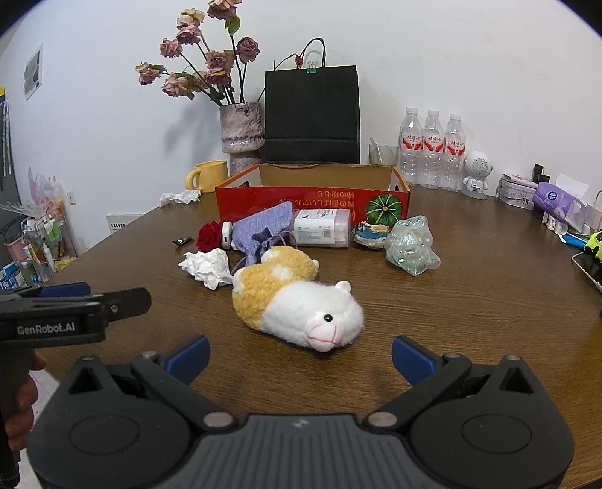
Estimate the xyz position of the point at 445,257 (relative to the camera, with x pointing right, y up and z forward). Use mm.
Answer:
(209, 19, 370)

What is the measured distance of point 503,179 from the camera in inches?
25.24

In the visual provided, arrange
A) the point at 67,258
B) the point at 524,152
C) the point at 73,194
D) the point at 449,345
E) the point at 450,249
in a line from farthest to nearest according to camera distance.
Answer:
the point at 67,258
the point at 73,194
the point at 524,152
the point at 450,249
the point at 449,345

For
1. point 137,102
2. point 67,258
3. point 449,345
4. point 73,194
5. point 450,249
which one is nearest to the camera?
point 449,345

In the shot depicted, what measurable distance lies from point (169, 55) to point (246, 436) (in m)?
0.88

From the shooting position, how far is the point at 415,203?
0.59m

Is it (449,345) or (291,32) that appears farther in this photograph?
(291,32)

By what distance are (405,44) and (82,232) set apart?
189.0 centimetres

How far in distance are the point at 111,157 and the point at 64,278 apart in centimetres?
96.3

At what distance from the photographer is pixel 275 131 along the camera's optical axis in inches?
27.23

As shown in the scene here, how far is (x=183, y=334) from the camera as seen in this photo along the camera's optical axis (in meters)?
0.26

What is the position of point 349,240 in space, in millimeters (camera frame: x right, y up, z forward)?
(72, 44, 417)

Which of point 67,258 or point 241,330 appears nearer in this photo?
point 241,330

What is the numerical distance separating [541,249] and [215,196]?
0.76m

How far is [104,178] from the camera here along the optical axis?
108.4cm

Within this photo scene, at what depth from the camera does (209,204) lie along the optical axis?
2.049ft

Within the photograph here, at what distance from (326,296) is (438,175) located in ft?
2.18

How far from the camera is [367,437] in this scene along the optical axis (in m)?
0.05

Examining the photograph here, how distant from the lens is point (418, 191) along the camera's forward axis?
2.222ft

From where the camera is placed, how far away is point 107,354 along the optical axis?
0.23m

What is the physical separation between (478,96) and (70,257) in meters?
2.33

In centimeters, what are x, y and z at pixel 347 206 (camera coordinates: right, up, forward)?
(7.1, 10.2, 43.3)

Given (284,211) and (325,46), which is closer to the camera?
(284,211)
